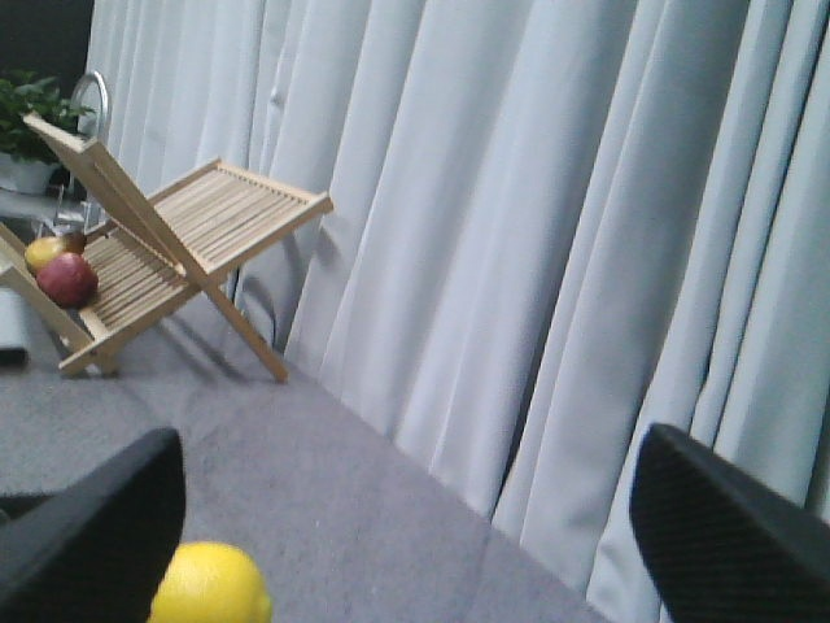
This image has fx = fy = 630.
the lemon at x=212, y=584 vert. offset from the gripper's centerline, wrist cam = 19.7 cm down
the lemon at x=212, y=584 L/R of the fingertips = left
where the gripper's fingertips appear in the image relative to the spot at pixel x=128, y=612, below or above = above
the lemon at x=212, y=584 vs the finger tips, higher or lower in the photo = lower
